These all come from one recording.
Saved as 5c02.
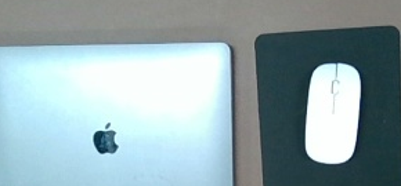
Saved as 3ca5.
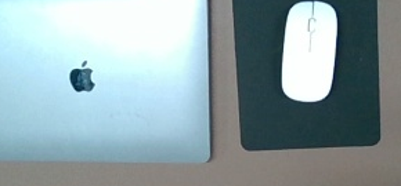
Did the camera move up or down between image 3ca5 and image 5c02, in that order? Up
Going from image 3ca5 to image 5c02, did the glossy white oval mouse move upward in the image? No
